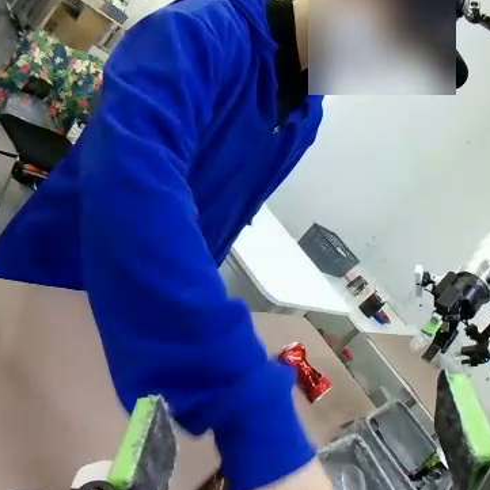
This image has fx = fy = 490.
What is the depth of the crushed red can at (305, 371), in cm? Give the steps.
Real size ~ 11.8 cm
Endpoints: (288, 347), (322, 395)
Size in pixels = sqrt((322 - 288)**2 + (395 - 347)**2) = 59 px
Depth = focal length * real size / size in pixels = 490 * 11.8 / 59 = 98.0 cm
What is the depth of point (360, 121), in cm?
306.9
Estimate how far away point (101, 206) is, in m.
0.398
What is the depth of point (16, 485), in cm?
36.4
